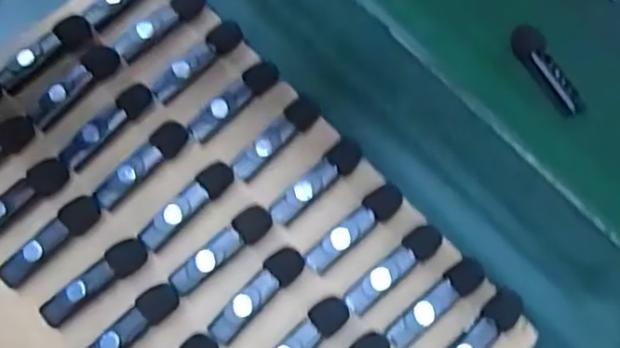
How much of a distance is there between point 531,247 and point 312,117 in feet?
0.494

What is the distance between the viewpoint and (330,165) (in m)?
0.380

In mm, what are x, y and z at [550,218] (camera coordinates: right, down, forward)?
(143, 26, 383)

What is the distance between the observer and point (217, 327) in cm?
35.0

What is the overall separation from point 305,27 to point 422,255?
0.167 metres

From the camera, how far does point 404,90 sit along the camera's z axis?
41.6 centimetres

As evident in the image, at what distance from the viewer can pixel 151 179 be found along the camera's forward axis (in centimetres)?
38.0

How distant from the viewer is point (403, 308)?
0.354 metres

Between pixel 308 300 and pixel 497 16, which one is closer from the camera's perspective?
pixel 308 300

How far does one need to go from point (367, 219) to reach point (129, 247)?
0.135 m

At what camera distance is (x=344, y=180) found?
37.5 cm

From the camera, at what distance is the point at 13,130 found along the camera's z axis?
0.382 metres

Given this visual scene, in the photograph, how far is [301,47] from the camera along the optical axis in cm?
42.3

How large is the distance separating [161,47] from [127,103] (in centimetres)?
4.2

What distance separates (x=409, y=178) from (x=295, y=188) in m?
0.078

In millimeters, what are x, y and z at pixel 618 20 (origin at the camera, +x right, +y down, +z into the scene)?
(214, -107, 447)

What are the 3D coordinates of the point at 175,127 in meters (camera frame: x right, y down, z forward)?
(-0.080, -0.028, 0.385)

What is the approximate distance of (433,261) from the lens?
1.193 ft

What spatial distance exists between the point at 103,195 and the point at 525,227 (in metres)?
0.247

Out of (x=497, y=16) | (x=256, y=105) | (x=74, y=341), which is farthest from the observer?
(x=497, y=16)

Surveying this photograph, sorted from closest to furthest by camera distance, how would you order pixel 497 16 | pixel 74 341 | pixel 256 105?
1. pixel 74 341
2. pixel 256 105
3. pixel 497 16

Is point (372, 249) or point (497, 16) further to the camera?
point (497, 16)
